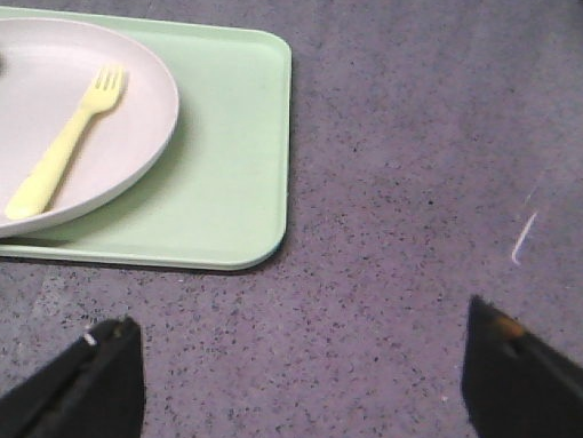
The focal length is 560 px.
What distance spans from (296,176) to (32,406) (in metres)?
0.319

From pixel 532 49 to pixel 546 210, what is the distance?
22.4cm

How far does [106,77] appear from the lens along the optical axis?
446 mm

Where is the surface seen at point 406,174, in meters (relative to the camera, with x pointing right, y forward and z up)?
(0.082, 0.403, 0.032)

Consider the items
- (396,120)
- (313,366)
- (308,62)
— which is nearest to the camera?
(313,366)

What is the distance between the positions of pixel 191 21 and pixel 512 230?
13.43 inches

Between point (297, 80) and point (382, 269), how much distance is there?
20.2 cm

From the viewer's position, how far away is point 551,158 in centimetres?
42.9

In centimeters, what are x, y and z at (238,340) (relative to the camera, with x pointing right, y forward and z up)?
(-2.8, 30.3, -6.5)

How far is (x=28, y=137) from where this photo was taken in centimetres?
39.3

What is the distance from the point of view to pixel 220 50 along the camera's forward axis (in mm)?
489

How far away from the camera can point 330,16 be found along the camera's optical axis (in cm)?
55.3

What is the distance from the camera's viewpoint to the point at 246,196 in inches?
14.67

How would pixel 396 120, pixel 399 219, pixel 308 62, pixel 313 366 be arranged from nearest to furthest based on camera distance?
pixel 313 366 < pixel 399 219 < pixel 396 120 < pixel 308 62

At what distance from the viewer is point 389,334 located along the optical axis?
313mm

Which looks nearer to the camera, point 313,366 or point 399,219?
point 313,366

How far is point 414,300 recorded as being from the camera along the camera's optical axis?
33.0 centimetres

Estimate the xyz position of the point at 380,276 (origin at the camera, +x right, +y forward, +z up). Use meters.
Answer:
(0.053, 0.340, -0.034)

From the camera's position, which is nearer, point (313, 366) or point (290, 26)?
point (313, 366)

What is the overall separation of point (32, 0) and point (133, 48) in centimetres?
15.3

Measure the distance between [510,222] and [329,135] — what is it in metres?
0.142

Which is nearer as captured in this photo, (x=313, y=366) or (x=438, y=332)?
(x=313, y=366)

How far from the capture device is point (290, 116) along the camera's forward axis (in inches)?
17.27
